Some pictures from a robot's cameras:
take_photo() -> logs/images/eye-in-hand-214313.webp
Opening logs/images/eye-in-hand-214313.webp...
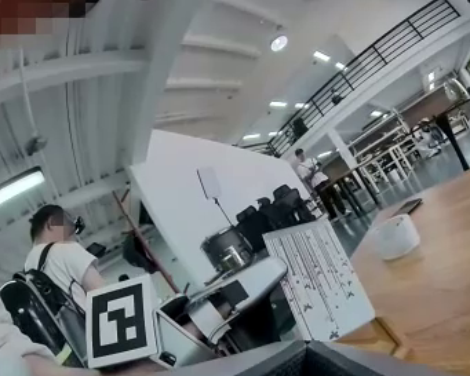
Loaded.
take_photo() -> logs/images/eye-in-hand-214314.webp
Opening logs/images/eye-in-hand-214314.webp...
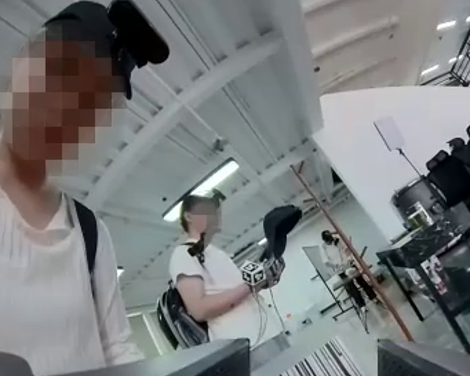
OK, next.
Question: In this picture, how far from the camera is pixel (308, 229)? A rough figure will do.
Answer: approx. 15 feet

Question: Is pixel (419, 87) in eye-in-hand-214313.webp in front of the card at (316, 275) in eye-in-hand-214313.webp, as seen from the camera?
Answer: nope

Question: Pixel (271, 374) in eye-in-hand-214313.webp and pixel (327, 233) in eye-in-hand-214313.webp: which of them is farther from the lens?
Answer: pixel (327, 233) in eye-in-hand-214313.webp

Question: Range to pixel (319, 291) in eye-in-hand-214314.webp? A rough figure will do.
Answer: approx. 12 feet

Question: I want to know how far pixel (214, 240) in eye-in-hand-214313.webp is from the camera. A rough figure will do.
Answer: approx. 10 feet

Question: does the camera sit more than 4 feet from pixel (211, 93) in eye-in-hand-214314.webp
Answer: yep

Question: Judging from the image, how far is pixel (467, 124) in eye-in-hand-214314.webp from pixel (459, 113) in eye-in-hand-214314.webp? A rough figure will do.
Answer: approx. 1 foot

